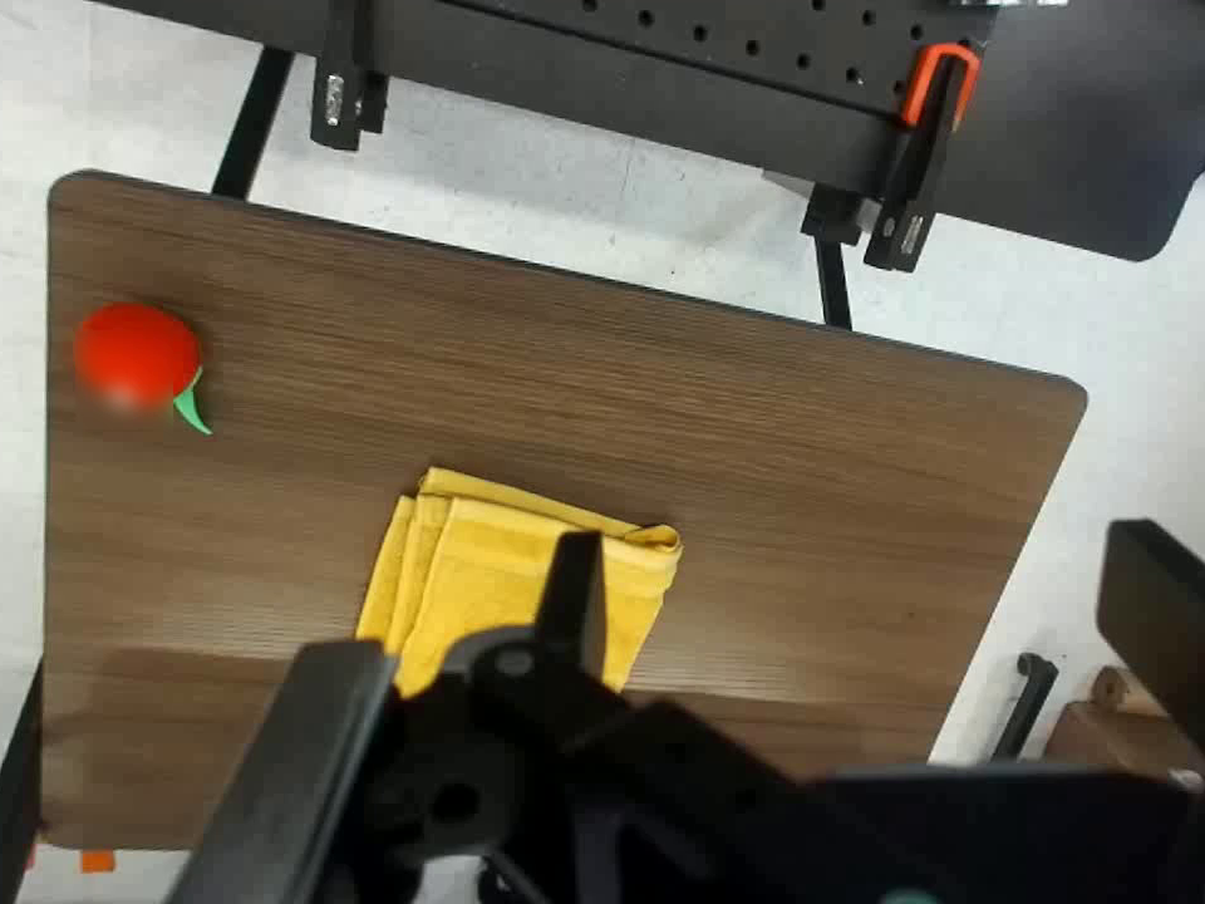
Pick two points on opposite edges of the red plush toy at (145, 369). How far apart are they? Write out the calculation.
Real size ~ 5.3 cm
Edges: (134, 412), (163, 309)
Apparent size = sqrt((163 - 134)**2 + (412 - 309)**2) = 107 px
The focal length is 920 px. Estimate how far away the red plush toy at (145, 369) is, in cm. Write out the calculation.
Depth = focal length * real size / apparent size = 920 * 5.3 / 107 = 45.6 cm
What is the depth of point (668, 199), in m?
1.15
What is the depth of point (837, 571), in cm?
64.1
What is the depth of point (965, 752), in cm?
168.6
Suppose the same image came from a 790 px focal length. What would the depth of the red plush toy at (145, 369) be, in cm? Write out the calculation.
Depth = focal length * real size / apparent size = 790 * 5.3 / 107 = 39.1 cm
